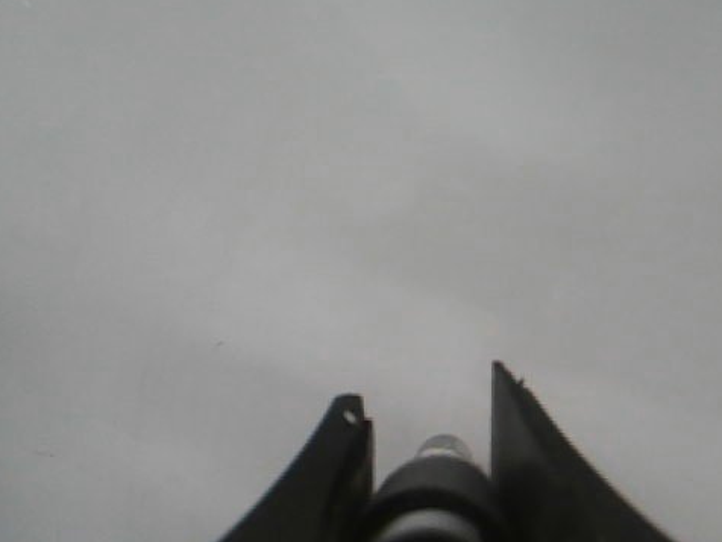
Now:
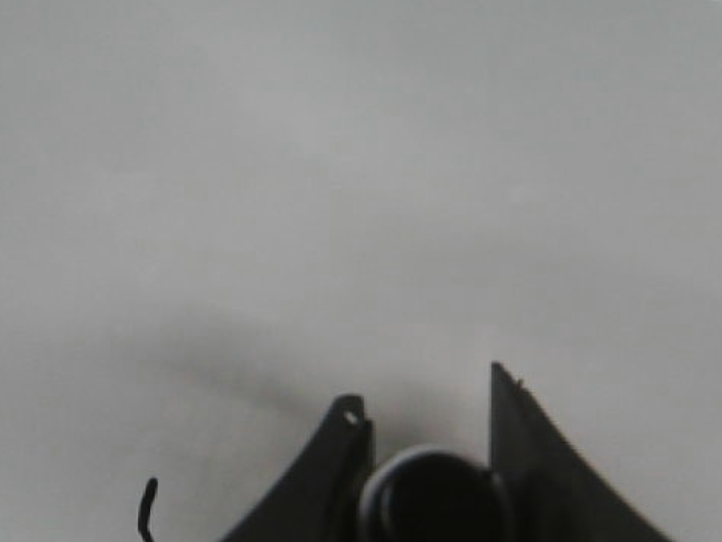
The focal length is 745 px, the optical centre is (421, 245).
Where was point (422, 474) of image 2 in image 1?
on the gripper
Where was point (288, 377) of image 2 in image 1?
[650, 341]
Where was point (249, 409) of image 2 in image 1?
[612, 365]
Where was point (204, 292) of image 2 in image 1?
[586, 269]
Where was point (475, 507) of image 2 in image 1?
on the gripper
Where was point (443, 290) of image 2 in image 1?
out of view
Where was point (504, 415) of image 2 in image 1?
on the gripper
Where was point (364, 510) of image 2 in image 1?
on the gripper
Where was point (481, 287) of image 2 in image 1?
out of view
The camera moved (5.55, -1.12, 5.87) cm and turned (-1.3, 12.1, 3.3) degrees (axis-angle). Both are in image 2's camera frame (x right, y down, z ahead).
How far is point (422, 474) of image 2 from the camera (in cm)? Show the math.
Same point in image 1: it moves with the camera, so can't triangulate
Estimated depth ≈ 8.9 cm
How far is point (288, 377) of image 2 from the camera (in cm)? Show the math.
Same point in image 1: (650, 341)
Lens distortion: small
Corrected for the turn = (650, 341) rotated by (1.3, -12.1, -3.3) degrees = (490, 312)
Disparity in x = 490 − 288 = 202 px
Pixels from centre = 490 − 421 = 69 px
Depth = (focal length × move right − pixels from centre × move ahead) ÷ disparity = (745 × 5.55 − 69 × 5.87) ÷ 202 = (4134.75 − 405.03) ÷ 202 = 3729.72 ÷ 202 = 18.5 cm
